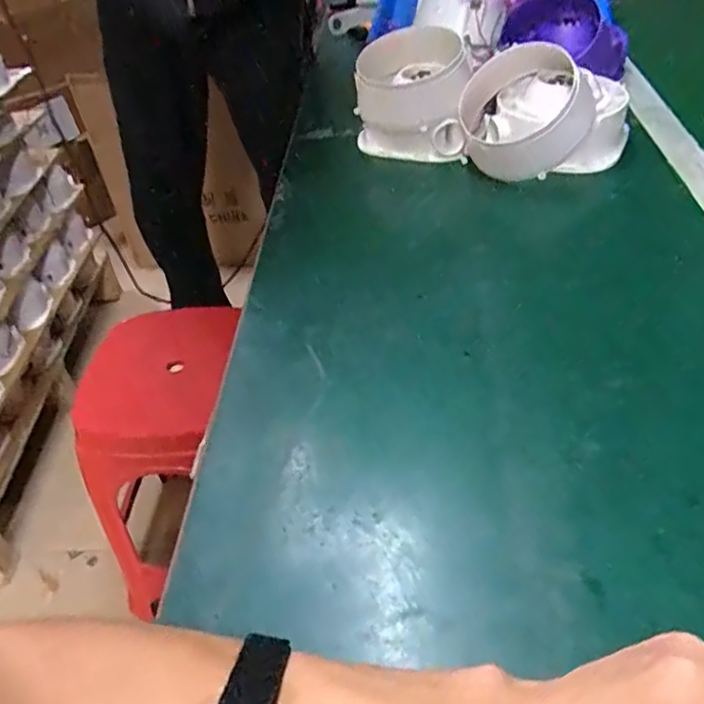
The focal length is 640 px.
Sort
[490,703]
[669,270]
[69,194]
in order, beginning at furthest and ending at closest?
[69,194], [669,270], [490,703]

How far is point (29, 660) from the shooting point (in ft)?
0.833

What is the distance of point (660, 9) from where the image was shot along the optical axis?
4.148ft

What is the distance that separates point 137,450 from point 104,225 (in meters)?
1.144

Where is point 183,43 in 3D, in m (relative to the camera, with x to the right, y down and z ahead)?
(-0.208, -0.382, 0.790)

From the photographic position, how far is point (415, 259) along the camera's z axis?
1.726 feet

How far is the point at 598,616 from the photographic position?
1.028 feet

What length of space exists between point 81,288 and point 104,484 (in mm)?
944

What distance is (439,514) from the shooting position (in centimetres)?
36.2

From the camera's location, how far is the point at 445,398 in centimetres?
42.6

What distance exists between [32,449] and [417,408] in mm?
1176

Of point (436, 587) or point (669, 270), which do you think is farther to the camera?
point (669, 270)

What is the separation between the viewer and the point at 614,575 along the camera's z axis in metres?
0.327

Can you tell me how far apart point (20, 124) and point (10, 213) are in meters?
0.204

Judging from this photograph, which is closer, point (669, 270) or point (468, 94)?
point (669, 270)

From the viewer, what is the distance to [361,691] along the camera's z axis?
0.806ft

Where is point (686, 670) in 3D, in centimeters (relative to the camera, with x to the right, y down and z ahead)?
(10.7, 10.2, 20.5)

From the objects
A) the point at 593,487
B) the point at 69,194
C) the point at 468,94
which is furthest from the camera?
the point at 69,194

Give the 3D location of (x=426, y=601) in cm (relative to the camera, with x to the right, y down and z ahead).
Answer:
(3.8, 12.7, 32.6)

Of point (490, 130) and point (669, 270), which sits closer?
point (669, 270)

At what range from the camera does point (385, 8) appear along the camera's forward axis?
3.099 feet

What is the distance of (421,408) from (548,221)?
0.847 ft

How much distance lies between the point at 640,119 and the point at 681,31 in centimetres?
78.4
